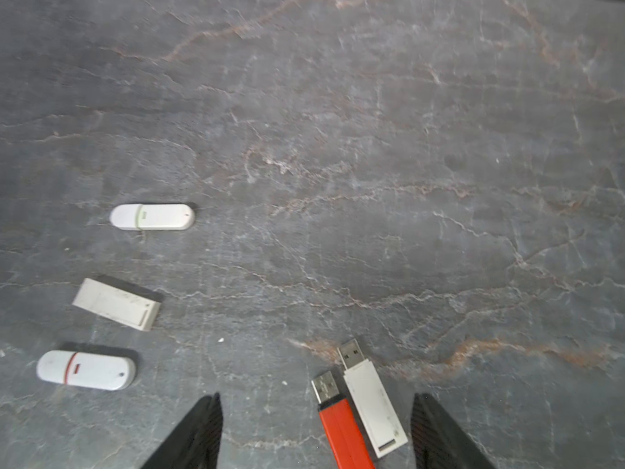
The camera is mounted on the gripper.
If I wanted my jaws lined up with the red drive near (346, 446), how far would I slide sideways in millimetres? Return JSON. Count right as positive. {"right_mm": 15}
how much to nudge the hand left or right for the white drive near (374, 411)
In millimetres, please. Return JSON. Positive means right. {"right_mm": 30}
